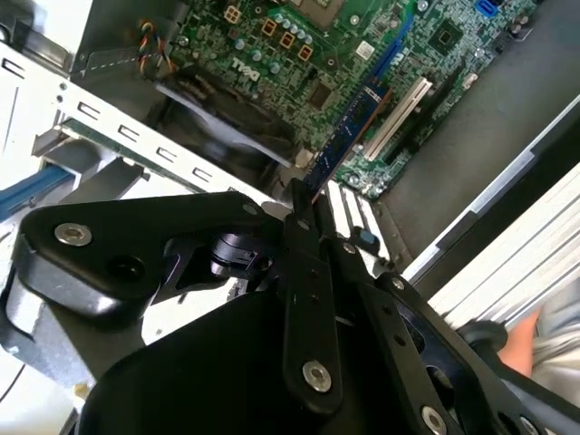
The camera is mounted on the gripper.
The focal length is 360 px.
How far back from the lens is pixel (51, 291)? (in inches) About 2.6 in from the camera.
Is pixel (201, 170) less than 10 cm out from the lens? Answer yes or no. No.
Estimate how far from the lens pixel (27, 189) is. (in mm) It's roughly 303 mm from the lens.
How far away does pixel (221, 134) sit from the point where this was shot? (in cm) Maybe 20.9 cm.
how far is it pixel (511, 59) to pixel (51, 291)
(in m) Roughly 0.357 m.
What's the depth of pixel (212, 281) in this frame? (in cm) About 10.5 cm.
